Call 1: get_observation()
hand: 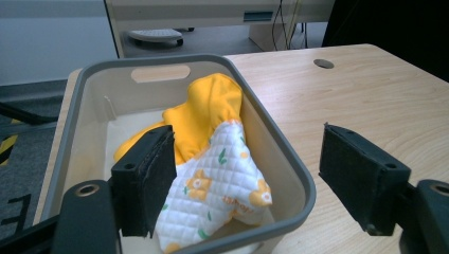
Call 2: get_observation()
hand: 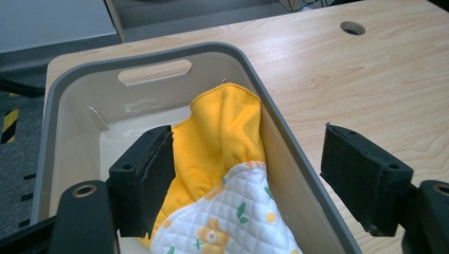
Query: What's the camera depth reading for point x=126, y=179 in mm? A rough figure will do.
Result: Close to 67 mm.
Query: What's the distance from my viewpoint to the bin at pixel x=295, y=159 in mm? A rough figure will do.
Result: 190 mm, roughly.
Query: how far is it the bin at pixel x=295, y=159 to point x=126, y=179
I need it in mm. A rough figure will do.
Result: I'd say 152 mm.
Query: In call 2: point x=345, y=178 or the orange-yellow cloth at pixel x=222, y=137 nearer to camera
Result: Point x=345, y=178 is closer to the camera.
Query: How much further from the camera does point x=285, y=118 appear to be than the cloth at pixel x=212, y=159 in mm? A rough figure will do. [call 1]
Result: It's 159 mm farther away.
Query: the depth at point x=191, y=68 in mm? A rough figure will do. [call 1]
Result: The camera is 343 mm from point x=191, y=68.
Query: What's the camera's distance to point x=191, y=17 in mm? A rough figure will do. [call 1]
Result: About 1362 mm.
